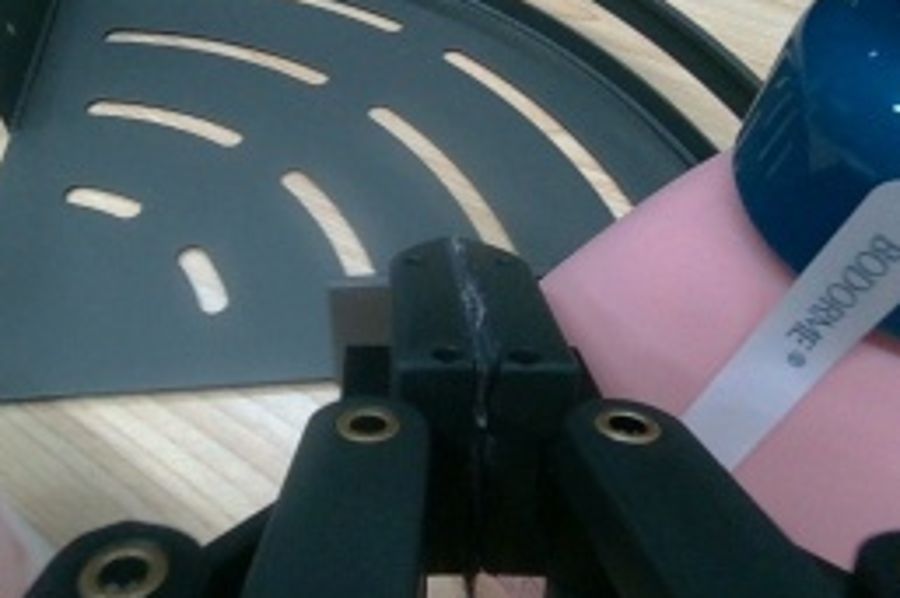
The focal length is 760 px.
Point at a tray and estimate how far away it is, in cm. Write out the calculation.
Location: (278, 85)
Edges: (8, 127), (691, 127)
Apparent span = 691 - 8 = 683 px
Actual span ~ 21.9 cm
Distance = focal length * actual span / apparent span = 760 * 21.9 / 683 = 24.4 cm
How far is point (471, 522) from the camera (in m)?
0.082
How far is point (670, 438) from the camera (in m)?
0.070
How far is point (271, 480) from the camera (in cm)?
17.4
